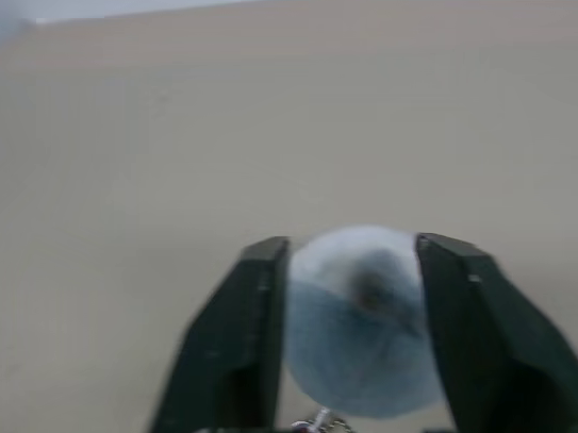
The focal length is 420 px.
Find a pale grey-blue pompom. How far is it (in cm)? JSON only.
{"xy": [357, 317], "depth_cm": 10.2}
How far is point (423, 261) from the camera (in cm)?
9.4
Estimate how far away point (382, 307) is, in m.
0.102
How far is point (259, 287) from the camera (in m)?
0.071
